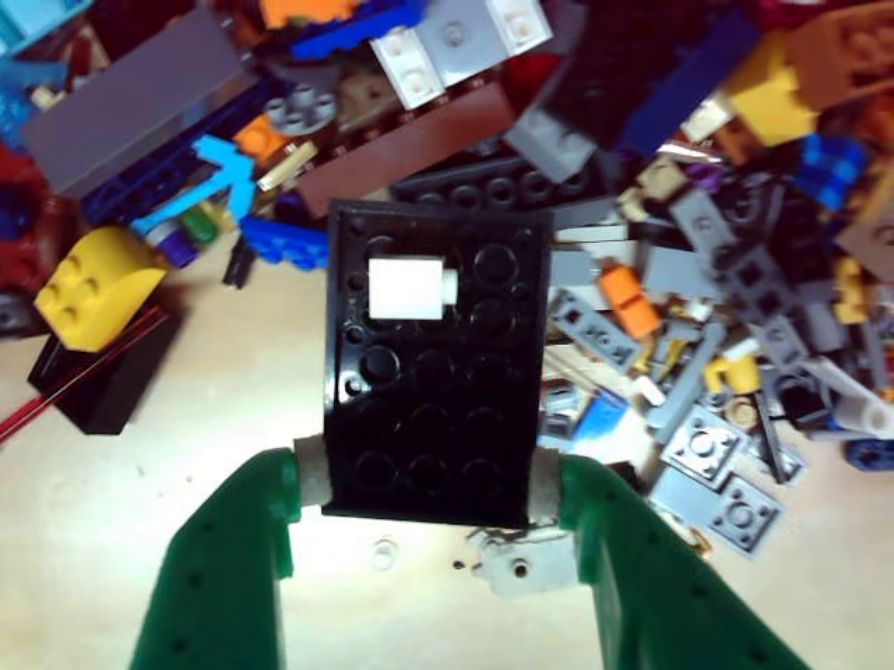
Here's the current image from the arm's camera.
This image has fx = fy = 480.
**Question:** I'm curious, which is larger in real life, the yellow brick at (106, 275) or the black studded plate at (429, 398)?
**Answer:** black studded plate

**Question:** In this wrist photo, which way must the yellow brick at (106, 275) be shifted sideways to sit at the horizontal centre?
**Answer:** right

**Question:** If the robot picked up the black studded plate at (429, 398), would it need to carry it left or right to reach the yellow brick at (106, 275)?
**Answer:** left

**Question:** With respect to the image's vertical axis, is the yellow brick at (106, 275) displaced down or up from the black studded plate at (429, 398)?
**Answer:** up

